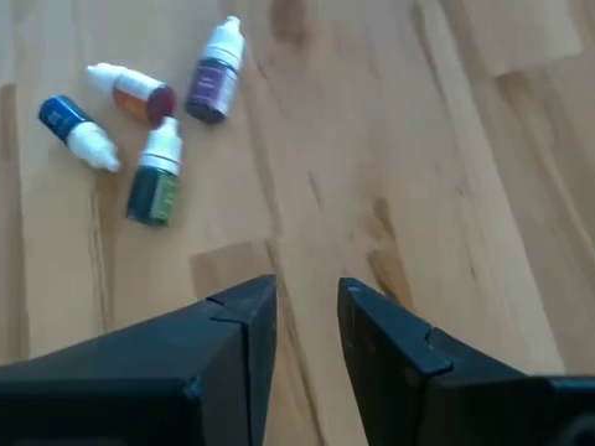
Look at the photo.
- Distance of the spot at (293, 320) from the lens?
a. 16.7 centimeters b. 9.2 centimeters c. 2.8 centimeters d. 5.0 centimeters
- a
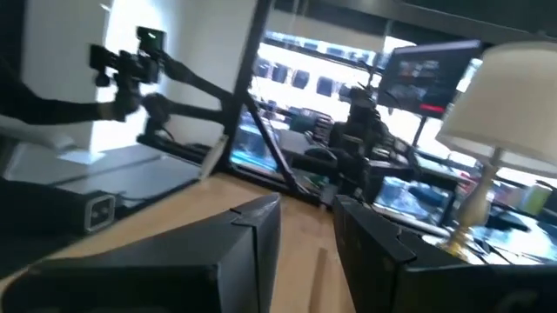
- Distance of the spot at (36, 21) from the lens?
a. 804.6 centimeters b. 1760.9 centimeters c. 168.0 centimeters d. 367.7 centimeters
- c
